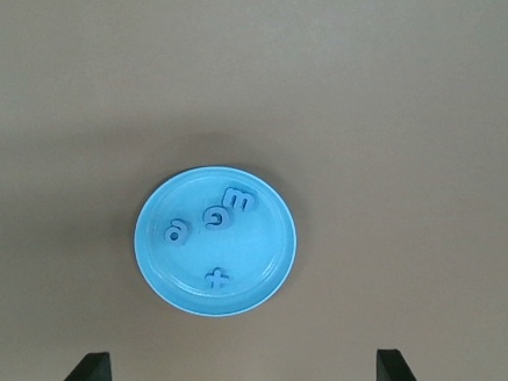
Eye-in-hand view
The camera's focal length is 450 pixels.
Measure the sideways offset of the blue plate at x=215, y=236 from the jaws. Roughly is fine. Answer in a sentence.
=> The left-right offset of the blue plate at x=215, y=236 with respect to the end effector is 2in left.
Is the gripper going to be short of the blue plate at x=215, y=236 even after moving 9in in the direction it points?
=> Yep.
